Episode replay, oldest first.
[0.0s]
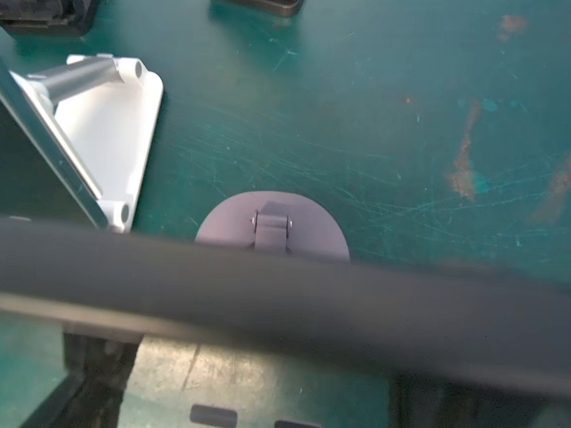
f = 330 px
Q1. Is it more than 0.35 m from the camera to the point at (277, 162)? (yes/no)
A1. No

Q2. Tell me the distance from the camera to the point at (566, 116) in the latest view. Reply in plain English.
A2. About 0.21 m from the camera.

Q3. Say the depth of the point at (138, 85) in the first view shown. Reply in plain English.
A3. 0.19 m or so.

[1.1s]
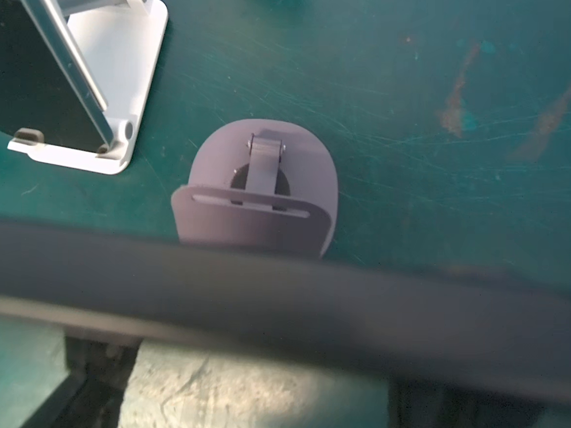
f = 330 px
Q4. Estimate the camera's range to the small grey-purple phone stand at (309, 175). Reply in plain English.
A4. 0.19 m.

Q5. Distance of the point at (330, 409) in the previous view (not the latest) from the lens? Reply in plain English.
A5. Looks like 0.16 m.

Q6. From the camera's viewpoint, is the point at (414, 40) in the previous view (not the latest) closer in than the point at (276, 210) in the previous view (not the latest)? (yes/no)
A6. No

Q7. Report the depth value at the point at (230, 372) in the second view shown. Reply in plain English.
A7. Looks like 0.17 m.

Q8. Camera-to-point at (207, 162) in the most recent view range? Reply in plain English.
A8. Approximately 0.19 m.

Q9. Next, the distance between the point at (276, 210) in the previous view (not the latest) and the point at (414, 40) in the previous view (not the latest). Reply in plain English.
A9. About 0.14 m, straight-line.

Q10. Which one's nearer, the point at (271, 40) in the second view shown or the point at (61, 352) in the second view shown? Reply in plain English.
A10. I'd say the point at (61, 352) in the second view shown.

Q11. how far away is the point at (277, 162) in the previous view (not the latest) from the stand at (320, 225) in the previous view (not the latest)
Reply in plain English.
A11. Looks like 0.04 m.

